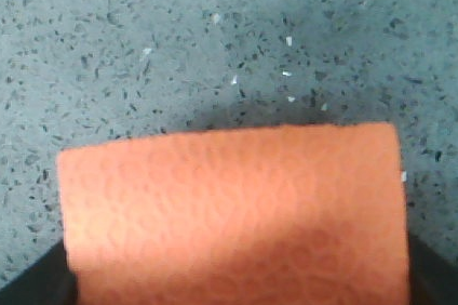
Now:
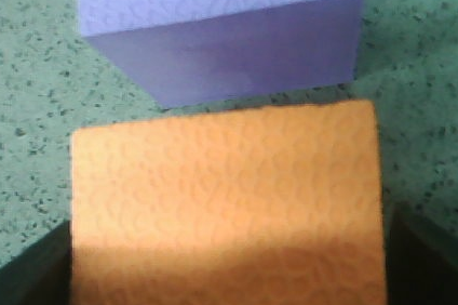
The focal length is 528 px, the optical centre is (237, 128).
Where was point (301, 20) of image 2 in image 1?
out of view
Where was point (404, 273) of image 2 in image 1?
on the gripper
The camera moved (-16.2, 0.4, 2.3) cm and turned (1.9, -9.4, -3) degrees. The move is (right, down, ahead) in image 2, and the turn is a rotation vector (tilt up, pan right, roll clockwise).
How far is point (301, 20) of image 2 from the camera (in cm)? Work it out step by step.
Same point in image 1: out of view, so can't triangulate
Depth ≈ 11.4 cm
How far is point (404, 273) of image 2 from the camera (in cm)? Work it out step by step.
Same point in image 1: it moves with the camera, so can't triangulate
Depth ≈ 10.7 cm
